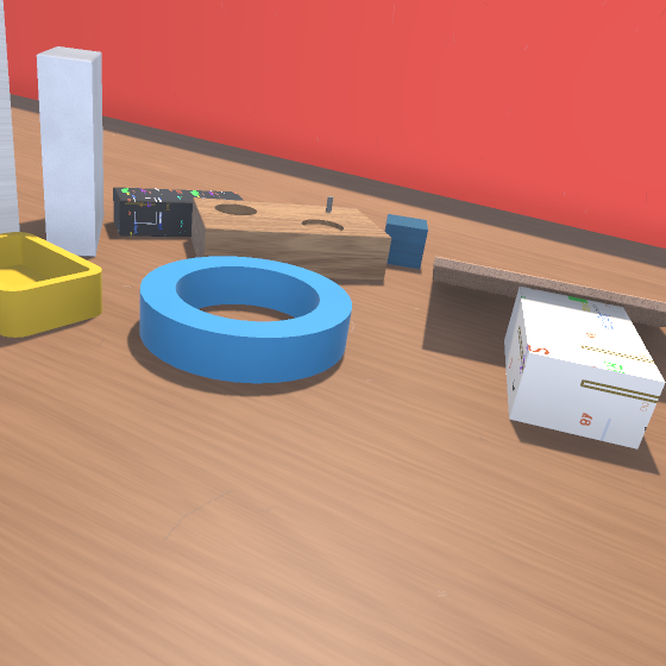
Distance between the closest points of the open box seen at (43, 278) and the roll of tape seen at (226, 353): 0.023 m
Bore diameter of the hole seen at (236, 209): 0.030 m
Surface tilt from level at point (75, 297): 90°
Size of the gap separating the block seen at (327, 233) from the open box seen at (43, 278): 0.082 m
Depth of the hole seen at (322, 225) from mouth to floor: 0.003 m
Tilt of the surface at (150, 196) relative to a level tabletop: 2°
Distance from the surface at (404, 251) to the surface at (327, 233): 0.082 m
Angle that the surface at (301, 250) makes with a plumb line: 0°
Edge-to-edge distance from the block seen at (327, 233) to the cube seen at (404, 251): 0.011 m
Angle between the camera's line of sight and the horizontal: 25°
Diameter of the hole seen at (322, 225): 0.030 m
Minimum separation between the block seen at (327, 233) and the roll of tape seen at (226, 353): 0.029 m
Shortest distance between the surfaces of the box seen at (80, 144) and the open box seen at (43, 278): 0.031 m
